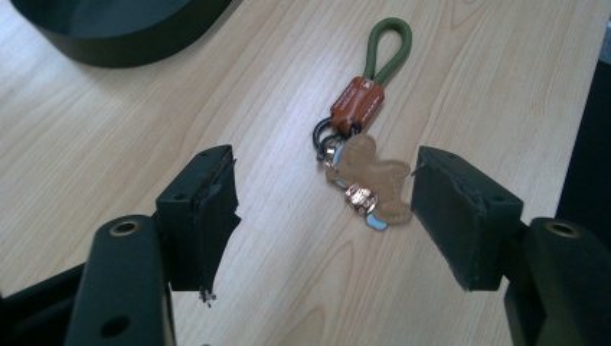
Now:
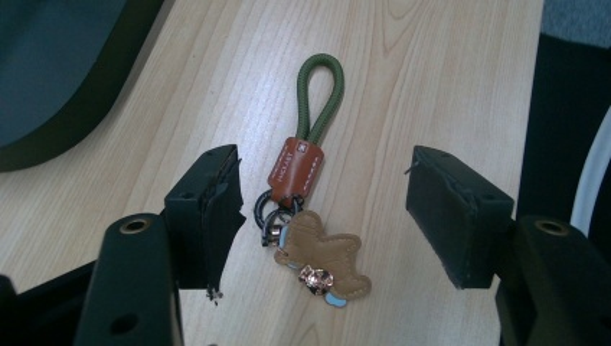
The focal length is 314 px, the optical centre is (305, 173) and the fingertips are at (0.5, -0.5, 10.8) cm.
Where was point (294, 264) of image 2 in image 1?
[343, 182]
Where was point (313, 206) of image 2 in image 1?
[370, 134]
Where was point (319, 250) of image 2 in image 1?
[368, 171]
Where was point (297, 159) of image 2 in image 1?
[361, 93]
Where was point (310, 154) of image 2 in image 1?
[373, 93]
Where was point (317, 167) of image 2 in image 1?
[377, 106]
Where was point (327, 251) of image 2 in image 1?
[376, 174]
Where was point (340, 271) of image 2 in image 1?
[385, 195]
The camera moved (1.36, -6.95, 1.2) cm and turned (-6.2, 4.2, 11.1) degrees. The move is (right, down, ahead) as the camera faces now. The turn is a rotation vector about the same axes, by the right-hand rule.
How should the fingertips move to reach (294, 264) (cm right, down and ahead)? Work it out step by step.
Same point in image 1: (343, 182)
Lens distortion: small
With the camera's turn undone = (343, 182) rotated by (6.2, -4.2, -11.1) degrees = (318, 143)
Disparity in y = 143 − 264 = -121 px
Pixels from centre = 143 − 173 = -30 px
Depth = (focal length × move down − pixels from centre × move ahead) ÷ disparity = (314 × (-6.95) − (-30) × 1.2) ÷ (-121) = (-2182.3 − (-36)) ÷ (-121) = -2146.3 ÷ (-121) = 17.7 cm
Right of the camera = (x − centre x) × depth ÷ focal length = (294 − 305) × 17.7 ÷ 314 = -0.6 cm
Down from the camera = (y − centre y) × depth ÷ focal length = (264 − 173) × 17.7 ÷ 314 = 5.1 cm
From the fingertips = (right, down, depth) − fingertips = (-0.6, 5.1, 17.7) − (0.5, -0.5, 10.8) = (-1.1, 5.6, 6.9) cm
If I closed now, would that point be between the fingertips? no
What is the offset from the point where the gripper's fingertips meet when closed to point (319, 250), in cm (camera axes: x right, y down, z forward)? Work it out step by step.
Same point in image 1: (368, 171)
Lens distortion: small
With the camera's turn undone = (368, 171) rotated by (6.2, -4.2, -11.1) degrees = (340, 127)
Disparity in y = 127 − 250 = -123 px
Pixels from centre = 127 − 173 = -46 px
Depth = (focal length × move down − pixels from centre × move ahead) ÷ disparity = (314 × (-6.95) − (-46) × 1.2) ÷ (-123) = (-2182.3 − (-55.2)) ÷ (-123) = -2127.1 ÷ (-123) = 17.3 cm
Right of the camera = (x − centre x) × depth ÷ focal length = (319 − 305) × 17.3 ÷ 314 = 0.8 cm
Down from the camera = (y − centre y) × depth ÷ focal length = (250 − 173) × 17.3 ÷ 314 = 4.2 cm
From the fingertips = (right, down, depth) − fingertips = (0.8, 4.2, 17.3) − (0.5, -0.5, 10.8) = (0.3, 4.7, 6.5) cm
If I closed now, would that point be between the fingertips? no
